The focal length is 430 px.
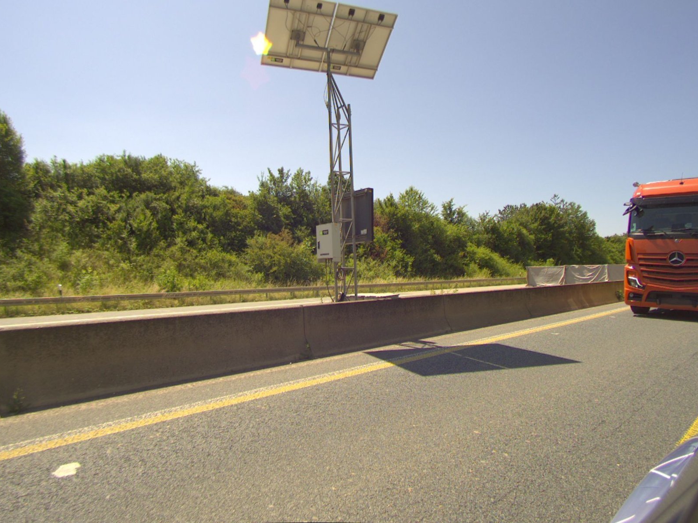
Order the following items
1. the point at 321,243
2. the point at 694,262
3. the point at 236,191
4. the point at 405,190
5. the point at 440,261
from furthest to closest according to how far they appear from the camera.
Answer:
the point at 405,190 → the point at 440,261 → the point at 236,191 → the point at 694,262 → the point at 321,243

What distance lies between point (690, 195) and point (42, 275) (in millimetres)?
28868

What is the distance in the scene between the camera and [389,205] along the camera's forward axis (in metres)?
49.3

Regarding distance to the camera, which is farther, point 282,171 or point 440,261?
point 440,261

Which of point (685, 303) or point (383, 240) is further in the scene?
point (383, 240)

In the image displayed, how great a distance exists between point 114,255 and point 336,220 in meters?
23.6

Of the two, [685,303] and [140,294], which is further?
[140,294]

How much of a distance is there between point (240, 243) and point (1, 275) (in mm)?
16761

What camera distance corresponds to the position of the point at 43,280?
2283 centimetres

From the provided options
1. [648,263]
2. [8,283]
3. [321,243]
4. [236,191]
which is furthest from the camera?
[236,191]

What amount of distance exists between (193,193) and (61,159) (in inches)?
389

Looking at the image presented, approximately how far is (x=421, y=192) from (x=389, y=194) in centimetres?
556

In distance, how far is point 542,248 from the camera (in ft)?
244

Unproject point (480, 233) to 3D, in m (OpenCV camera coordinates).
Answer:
(19.23, -4.00, 65.39)

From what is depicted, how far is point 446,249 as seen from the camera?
53.8 metres

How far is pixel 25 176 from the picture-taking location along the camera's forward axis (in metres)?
27.8

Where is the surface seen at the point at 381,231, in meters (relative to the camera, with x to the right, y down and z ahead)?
(3.37, -3.11, 46.40)

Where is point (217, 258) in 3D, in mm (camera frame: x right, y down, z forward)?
(-9615, -234, 30958)

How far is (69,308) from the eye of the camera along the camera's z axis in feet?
63.8

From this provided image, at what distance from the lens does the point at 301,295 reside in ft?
95.7

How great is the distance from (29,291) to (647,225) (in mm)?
27431

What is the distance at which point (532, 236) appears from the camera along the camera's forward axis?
70.7 metres

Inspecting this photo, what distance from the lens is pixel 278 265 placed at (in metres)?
32.5
